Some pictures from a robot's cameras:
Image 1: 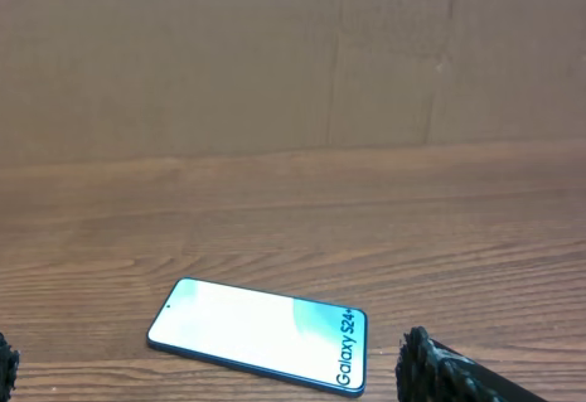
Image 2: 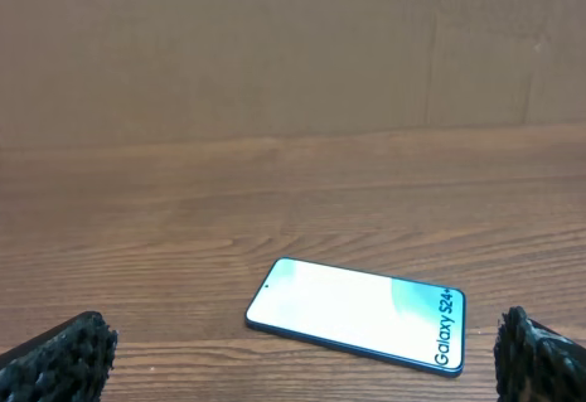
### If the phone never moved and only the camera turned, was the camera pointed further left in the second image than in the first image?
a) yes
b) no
a

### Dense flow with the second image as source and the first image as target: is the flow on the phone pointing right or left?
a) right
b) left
b

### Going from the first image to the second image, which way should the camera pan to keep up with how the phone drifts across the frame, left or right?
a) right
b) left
a

